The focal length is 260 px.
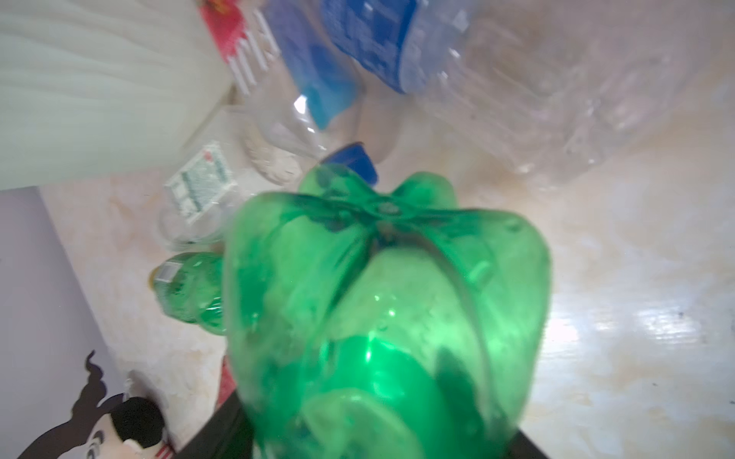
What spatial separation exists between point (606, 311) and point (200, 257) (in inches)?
11.07

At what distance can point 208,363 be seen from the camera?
0.34 m

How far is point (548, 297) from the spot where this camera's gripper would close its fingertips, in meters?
0.12

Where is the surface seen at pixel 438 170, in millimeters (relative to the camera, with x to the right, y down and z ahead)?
(48, -26, 152)

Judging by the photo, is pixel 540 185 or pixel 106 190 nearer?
pixel 540 185

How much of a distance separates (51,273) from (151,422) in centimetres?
37.3

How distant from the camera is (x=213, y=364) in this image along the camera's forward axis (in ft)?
1.10

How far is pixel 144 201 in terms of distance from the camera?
12.73 inches

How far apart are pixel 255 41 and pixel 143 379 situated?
597mm

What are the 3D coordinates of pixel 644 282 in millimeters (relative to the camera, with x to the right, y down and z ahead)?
(134, 28, 120)

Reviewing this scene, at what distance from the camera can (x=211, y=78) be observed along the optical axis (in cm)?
19.1

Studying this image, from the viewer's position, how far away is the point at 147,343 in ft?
1.39

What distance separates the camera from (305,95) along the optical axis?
4.93 inches

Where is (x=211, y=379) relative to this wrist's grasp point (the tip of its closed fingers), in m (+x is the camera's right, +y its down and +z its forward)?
(-0.194, 0.153, 0.252)

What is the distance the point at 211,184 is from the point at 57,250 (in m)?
0.68

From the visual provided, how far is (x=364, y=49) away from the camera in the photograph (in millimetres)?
105

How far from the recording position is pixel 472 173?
0.472ft

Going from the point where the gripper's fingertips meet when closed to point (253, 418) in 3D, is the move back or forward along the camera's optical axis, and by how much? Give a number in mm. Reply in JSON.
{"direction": "back", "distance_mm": 40}

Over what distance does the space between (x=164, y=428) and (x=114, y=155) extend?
0.53 metres

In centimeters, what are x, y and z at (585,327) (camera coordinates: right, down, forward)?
(12.0, 5.4, 13.5)

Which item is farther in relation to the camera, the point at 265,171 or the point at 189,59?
the point at 189,59

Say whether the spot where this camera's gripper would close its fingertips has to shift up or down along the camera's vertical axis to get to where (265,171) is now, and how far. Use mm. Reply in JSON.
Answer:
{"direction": "up", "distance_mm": 76}

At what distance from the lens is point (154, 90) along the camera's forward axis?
0.538ft

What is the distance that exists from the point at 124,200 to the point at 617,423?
0.52 m

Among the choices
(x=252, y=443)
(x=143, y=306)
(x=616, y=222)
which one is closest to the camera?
(x=252, y=443)

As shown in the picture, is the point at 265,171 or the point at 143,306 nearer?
the point at 265,171

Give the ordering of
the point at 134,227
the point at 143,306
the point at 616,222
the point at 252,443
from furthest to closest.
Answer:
the point at 143,306, the point at 134,227, the point at 616,222, the point at 252,443
